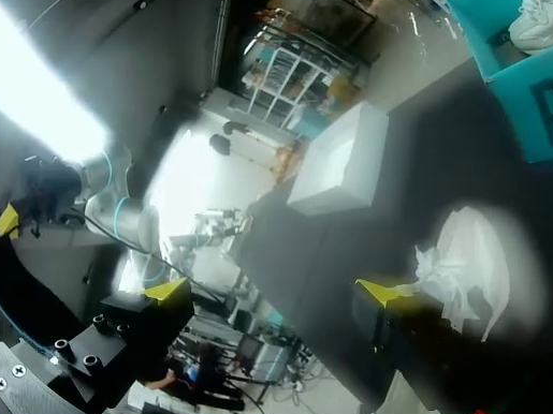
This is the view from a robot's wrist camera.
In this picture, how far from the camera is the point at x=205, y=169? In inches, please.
177.1 in.
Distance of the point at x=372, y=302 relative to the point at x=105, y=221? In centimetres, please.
52.2 cm.
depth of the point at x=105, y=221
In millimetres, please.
398 mm.
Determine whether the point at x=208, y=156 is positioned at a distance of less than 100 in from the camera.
No.
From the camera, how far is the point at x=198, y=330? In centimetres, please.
181.1 cm.
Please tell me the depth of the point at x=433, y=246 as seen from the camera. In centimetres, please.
29.8 cm.
